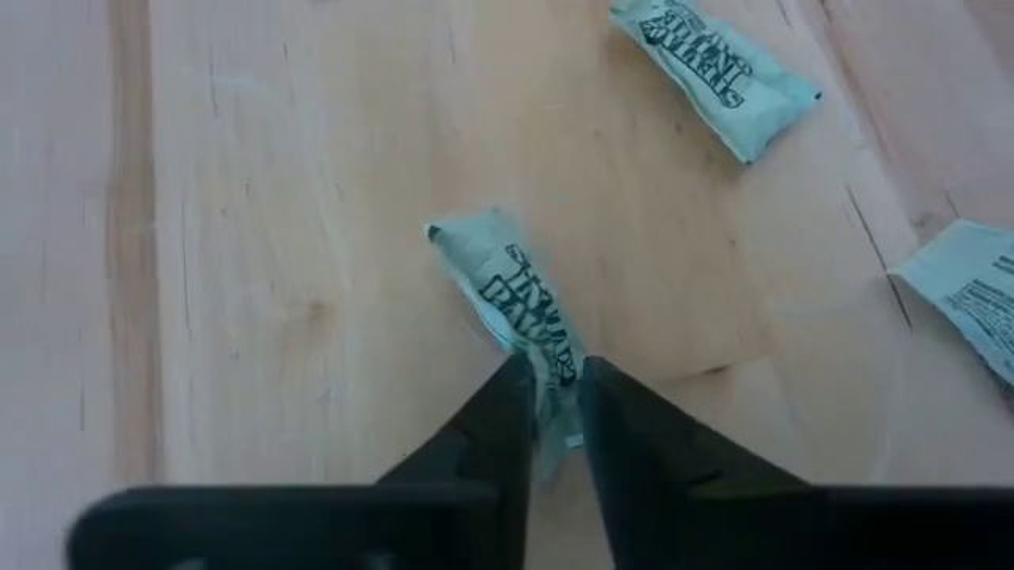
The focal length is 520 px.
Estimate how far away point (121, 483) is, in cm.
10.4
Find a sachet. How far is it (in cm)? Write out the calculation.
Pixel: (515, 301)
Opposite edges: (469, 215), (578, 445)
Apparent span = √((578 − 469)² + (445 − 215)²) = 255 px
Physical span ≈ 5.2 cm
Depth = focal length × physical span / apparent span = 520 × 5.2 / 255 = 10.6 cm
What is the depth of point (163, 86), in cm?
13.3
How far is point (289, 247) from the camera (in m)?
0.120
